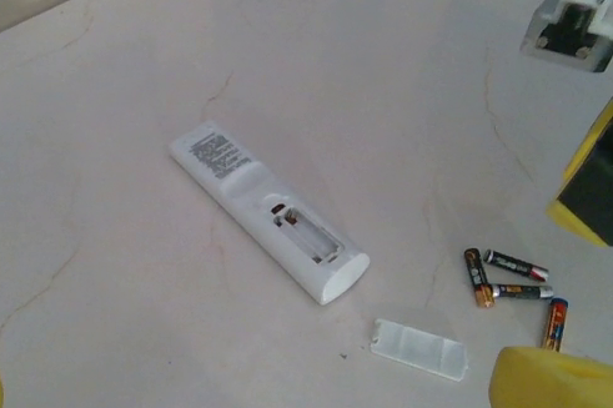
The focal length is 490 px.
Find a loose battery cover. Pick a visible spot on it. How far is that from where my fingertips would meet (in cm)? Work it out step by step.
Where the fingertips would meet: pixel (244, 374), depth ≈ 9.4 cm
Loose battery cover: pixel (420, 347), depth ≈ 32.2 cm
Forward = object depth − fingertip depth = 32.2 − 9.4 = 22.8 cm
Right of the fingertips ≈ 11.9 cm
Down from the fingertips ≈ 6.8 cm
Distance = √(forward² + right² + down²) = √(22.8² + 11.9² + 6.8²) = 26.6 cm
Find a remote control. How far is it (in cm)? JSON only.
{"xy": [267, 211], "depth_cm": 36.2}
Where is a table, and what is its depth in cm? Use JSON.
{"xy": [86, 80], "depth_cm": 47.1}
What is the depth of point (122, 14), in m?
0.533
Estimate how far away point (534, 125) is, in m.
0.441
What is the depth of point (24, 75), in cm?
47.4
